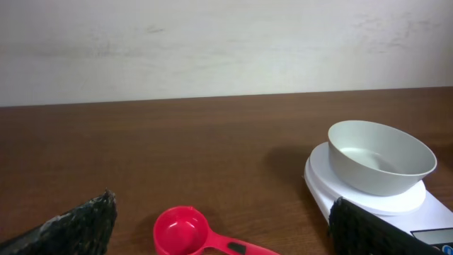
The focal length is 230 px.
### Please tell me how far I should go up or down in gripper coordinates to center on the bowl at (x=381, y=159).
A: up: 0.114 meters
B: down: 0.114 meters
B

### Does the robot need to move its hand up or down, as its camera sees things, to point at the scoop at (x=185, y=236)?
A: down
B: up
A

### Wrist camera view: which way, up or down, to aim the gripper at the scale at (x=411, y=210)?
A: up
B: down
B

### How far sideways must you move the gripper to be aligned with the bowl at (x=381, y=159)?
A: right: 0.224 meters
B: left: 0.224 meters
A

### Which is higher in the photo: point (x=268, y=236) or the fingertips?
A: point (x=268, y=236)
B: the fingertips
B

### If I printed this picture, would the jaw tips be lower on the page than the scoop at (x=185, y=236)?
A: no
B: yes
A

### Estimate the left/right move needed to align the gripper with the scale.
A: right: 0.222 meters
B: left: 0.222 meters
A

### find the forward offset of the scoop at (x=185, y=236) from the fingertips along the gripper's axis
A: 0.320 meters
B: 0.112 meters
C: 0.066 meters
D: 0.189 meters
B

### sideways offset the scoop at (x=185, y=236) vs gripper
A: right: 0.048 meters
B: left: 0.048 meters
B

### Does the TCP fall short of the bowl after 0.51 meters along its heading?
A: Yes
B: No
B

